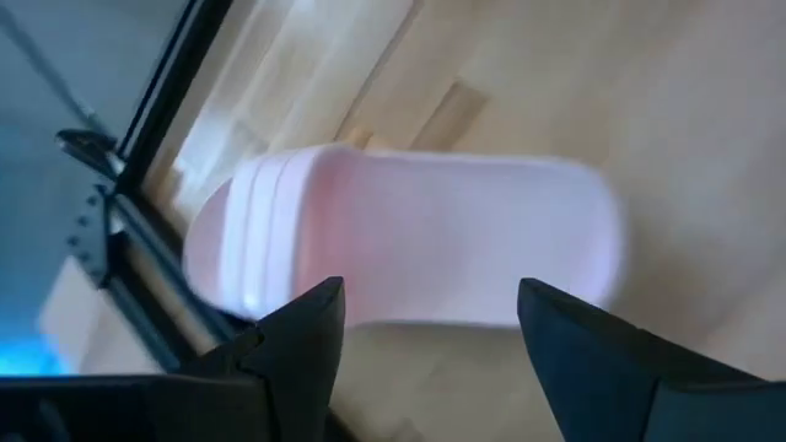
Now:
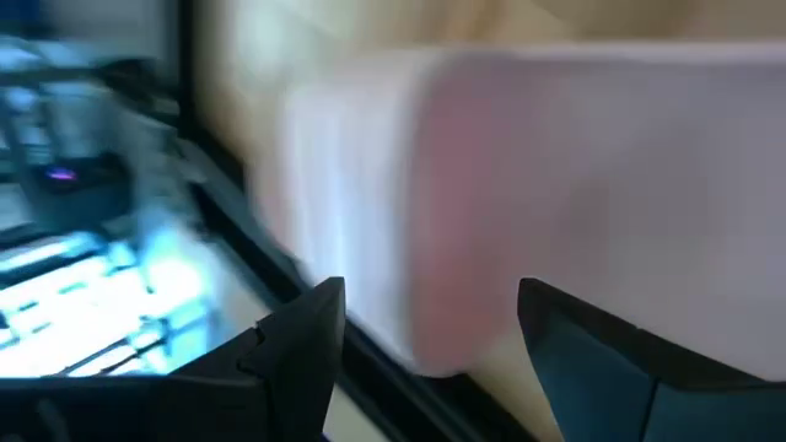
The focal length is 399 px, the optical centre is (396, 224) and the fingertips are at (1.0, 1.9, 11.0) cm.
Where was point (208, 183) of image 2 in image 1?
[128, 233]
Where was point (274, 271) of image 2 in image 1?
[162, 315]
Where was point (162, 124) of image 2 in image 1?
[104, 178]
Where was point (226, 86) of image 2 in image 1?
[178, 166]
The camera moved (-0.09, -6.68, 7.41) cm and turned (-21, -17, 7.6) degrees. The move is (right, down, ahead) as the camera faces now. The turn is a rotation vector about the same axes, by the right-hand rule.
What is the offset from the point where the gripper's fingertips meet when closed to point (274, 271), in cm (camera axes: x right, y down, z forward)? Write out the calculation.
In image 1: (162, 315)
Lens distortion: small
Corrected for the turn = (162, 315) rotated by (21, 17, -7.6) degrees = (308, 183)
Disparity in y = 183 - 271 = -88 px
Pixels from centre = 183 - 224 = -41 px
Depth = (focal length * move down - pixels from centre * move ahead) / disparity = (399 * (-6.68) - (-41) * 7.41) / (-88) = (-2665.32 - (-303.81)) / (-88) = -2361.51 / (-88) = 26.8 cm
Right of the camera = (x - centre x) * depth / focal length = (274 - 396) * 26.8 / 399 = -8.2 cm
Down from the camera = (y - centre y) * depth / focal length = (271 - 224) * 26.8 / 399 = 3.2 cm
Offset = (right, down, depth) - fingertips = (-8.2, 3.2, 26.8) - (1.0, 1.9, 11.0) = (-9.2, 1.3, 15.8) cm
Would the fingertips close on that exact spot? no
